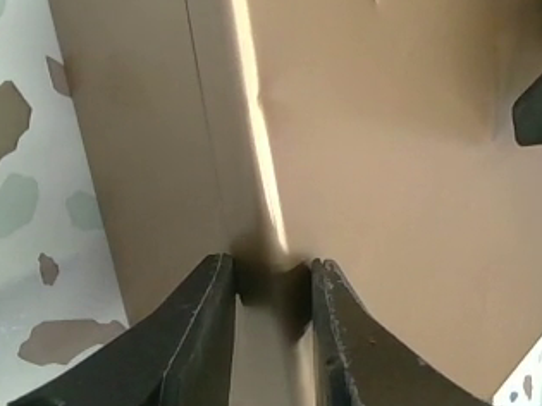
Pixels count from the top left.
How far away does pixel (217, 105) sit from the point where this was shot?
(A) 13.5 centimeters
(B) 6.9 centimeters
A
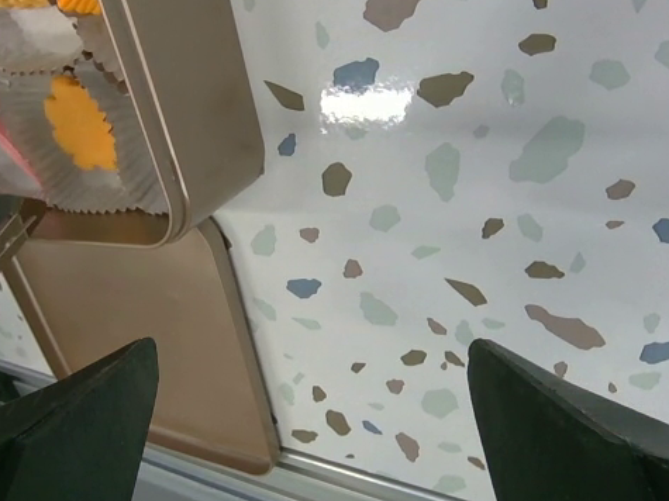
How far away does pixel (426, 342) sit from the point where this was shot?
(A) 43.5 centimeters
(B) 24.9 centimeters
B
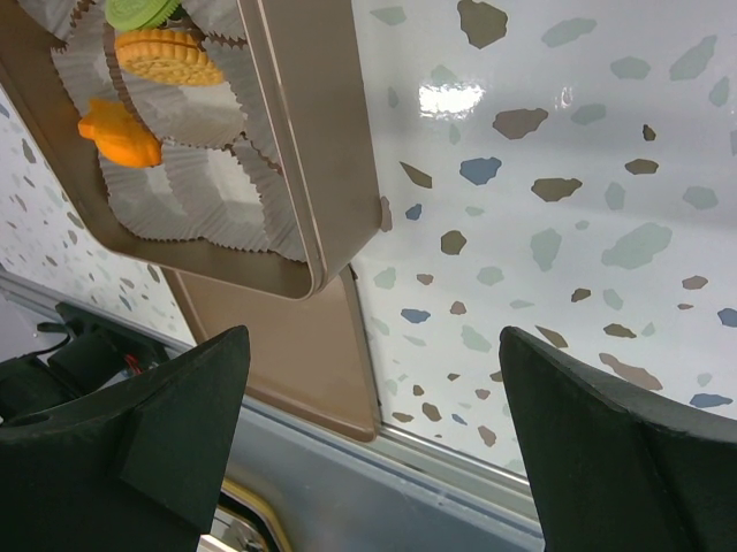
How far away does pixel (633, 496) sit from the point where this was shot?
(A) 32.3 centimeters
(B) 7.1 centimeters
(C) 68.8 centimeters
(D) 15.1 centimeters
B
